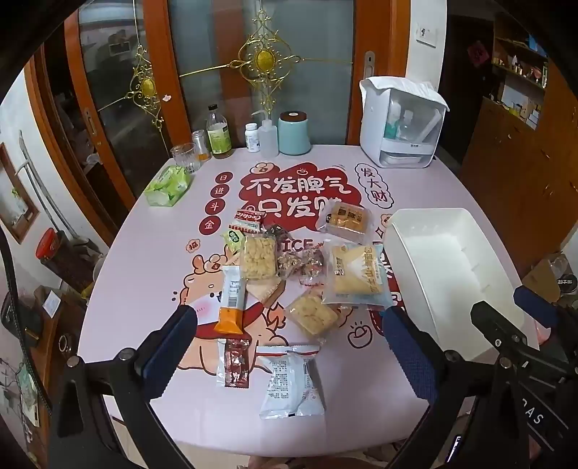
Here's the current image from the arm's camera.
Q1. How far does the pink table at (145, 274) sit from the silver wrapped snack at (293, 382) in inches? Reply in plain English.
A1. The 3D distance between the silver wrapped snack at (293, 382) and the pink table at (145, 274) comes to 14.9 in.

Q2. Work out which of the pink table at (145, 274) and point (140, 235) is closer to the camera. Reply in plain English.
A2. Comparing the pink table at (145, 274) and point (140, 235), the smaller distance from the camera belongs to the pink table at (145, 274).

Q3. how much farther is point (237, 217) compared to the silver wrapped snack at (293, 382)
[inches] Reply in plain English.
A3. From the camera, point (237, 217) is more distant than the silver wrapped snack at (293, 382) by 8.6 in.

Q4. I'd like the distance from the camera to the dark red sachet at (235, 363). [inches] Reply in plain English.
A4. Measured from the camera, the dark red sachet at (235, 363) is 11.8 in away.

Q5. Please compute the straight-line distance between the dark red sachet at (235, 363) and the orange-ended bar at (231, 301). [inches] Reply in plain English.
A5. Taking depth into account, the dark red sachet at (235, 363) and the orange-ended bar at (231, 301) are 4.0 in apart.

